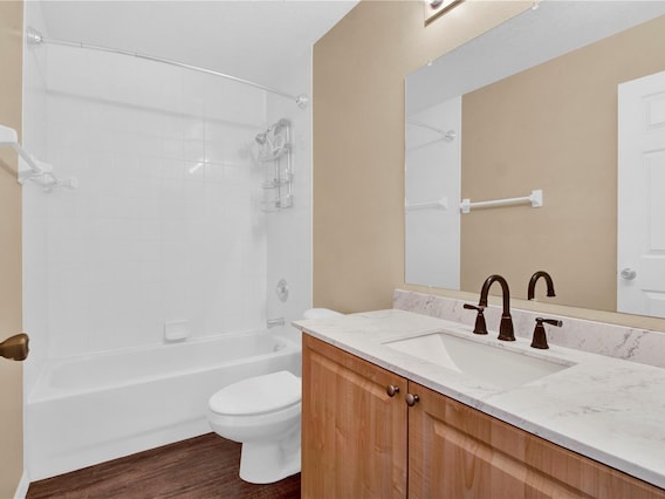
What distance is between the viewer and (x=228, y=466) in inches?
70.4

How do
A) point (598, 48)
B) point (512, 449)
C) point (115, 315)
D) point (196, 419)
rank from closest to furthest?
point (512, 449) → point (598, 48) → point (196, 419) → point (115, 315)

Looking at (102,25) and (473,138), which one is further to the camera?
(102,25)

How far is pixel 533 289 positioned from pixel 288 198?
178 centimetres

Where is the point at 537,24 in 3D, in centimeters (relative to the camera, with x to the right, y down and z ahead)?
(69, -76, 118)

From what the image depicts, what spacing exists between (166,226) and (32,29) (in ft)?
4.30

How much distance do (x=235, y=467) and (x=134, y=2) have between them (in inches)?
98.8

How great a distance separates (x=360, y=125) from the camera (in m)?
1.90

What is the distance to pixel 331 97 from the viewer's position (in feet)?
6.90

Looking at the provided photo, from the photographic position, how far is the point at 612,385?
766mm

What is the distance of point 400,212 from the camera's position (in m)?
1.67

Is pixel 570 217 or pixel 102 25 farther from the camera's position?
pixel 102 25

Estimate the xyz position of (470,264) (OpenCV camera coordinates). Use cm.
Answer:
(55, 6, 139)

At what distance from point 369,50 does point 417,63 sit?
38 centimetres

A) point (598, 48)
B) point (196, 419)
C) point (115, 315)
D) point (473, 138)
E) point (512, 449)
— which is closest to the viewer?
point (512, 449)

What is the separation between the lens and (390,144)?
67.6 inches

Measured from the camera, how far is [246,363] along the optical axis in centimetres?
217

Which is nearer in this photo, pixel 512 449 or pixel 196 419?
pixel 512 449

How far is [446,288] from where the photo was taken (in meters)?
1.47

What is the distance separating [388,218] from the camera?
174 cm

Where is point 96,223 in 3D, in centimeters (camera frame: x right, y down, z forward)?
(-161, -18, 239)

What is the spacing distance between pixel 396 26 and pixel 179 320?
2.38 m

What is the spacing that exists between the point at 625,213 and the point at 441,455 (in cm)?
83
